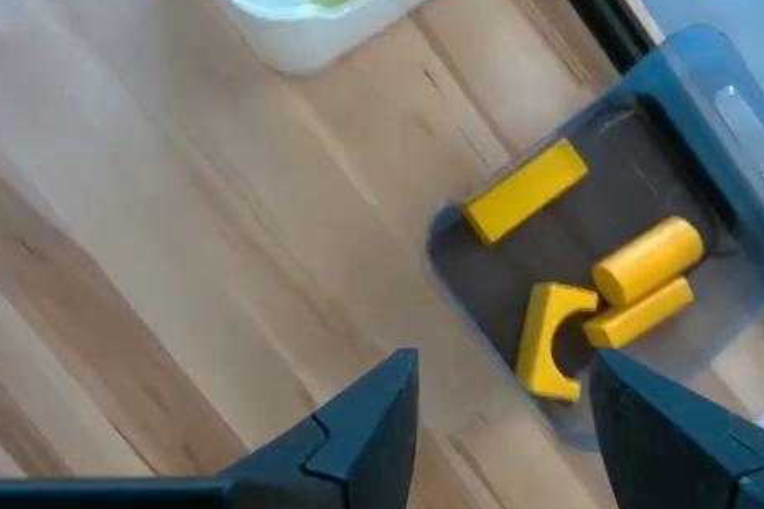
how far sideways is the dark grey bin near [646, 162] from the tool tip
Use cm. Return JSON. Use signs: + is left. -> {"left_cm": -11.0}
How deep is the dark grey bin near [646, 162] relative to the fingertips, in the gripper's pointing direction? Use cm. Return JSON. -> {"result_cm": 25.5}
